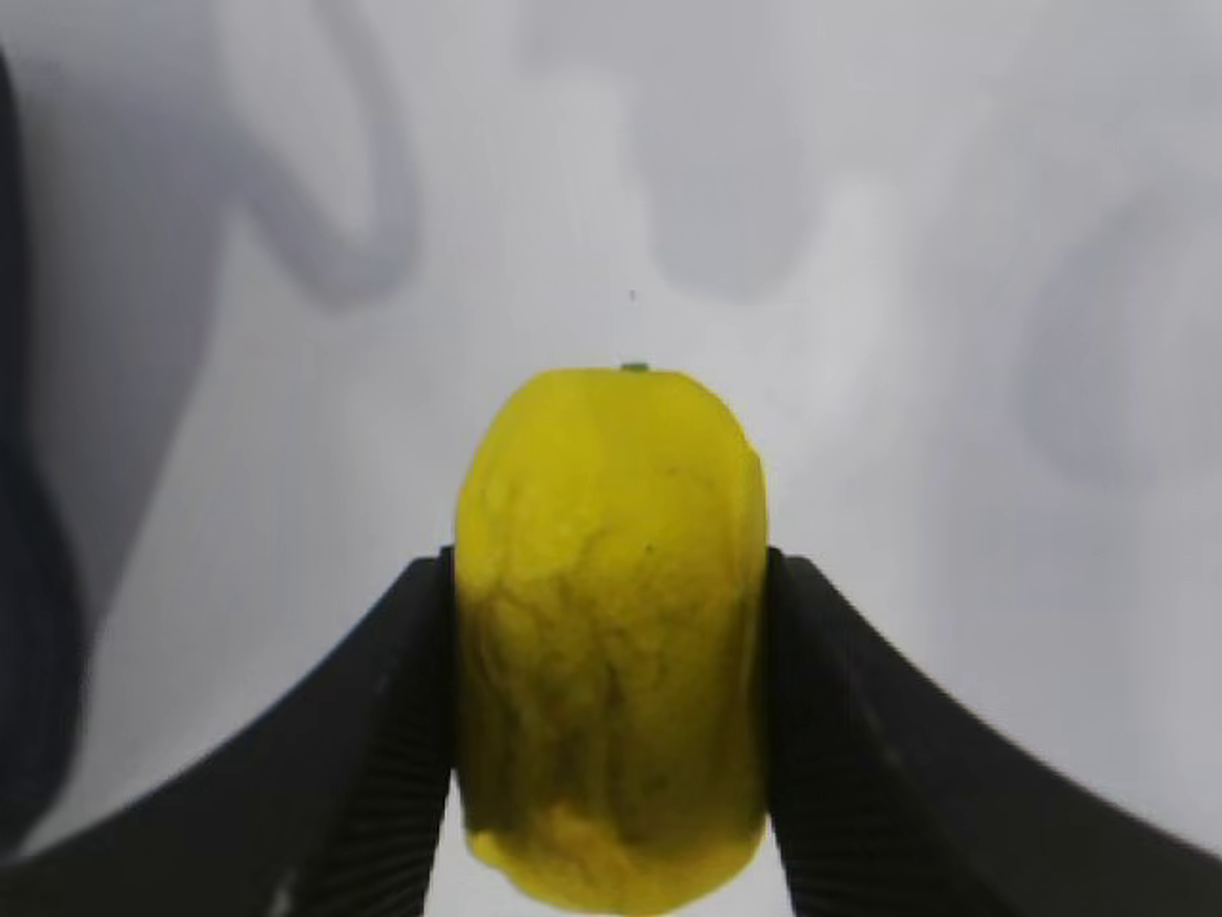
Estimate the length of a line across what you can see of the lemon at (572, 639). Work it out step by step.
Real span: about 3.4 cm
Endpoints: (457, 639), (760, 639)
Span in the image = 760 - 457 = 303 px
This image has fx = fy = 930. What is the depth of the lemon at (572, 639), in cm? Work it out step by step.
Distance = focal length * real span / span in the image = 930 * 3.4 / 303 = 10.4 cm
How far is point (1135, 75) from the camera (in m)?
0.256
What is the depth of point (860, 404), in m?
0.254
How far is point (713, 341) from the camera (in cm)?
25.8
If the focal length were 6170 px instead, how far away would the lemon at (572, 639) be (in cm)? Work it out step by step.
Distance = focal length * real span / span in the image = 6170 * 3.4 / 303 = 69.2 cm
